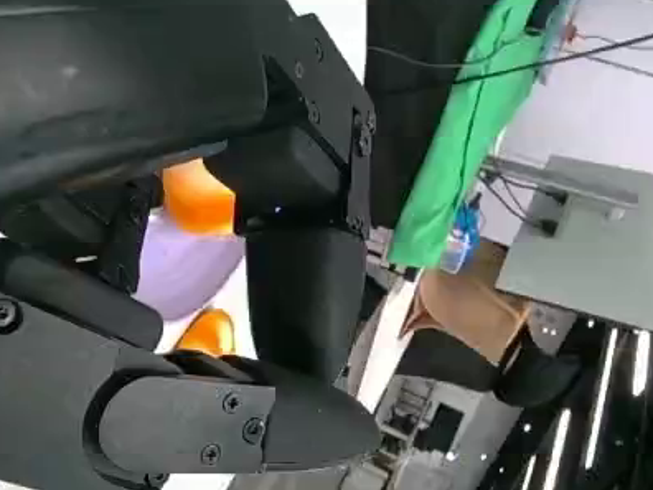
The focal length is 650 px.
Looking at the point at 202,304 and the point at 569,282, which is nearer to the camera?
the point at 202,304

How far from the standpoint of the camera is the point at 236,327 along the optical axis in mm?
604

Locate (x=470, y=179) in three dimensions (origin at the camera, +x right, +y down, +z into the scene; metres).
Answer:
(0.238, -0.108, 1.116)

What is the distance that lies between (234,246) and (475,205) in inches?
55.48

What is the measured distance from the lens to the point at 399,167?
0.96 metres

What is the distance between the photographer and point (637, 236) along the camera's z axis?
1.41 m

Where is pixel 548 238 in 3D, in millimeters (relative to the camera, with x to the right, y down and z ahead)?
(468, -12, 1421)

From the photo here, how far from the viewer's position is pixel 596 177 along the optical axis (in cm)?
154.5

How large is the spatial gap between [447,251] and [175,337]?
37.79 inches

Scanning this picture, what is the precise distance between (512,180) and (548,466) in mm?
4322

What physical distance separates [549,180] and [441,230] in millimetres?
593

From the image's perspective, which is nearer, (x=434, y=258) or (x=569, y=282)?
(x=434, y=258)

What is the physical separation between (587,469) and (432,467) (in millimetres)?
1315

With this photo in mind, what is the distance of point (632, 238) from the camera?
1413mm

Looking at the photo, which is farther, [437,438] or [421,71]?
[437,438]

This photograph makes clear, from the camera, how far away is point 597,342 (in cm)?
517.7

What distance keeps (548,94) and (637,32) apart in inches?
11.61

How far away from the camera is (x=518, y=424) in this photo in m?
5.26

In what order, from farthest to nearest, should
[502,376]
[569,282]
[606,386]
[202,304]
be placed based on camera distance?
[606,386], [502,376], [569,282], [202,304]

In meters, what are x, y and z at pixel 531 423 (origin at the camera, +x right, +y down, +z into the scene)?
(1.656, 1.451, 5.280)

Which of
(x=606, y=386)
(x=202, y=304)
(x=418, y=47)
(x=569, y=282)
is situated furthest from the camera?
(x=606, y=386)

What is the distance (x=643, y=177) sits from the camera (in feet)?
5.18

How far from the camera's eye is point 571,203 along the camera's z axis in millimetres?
1503
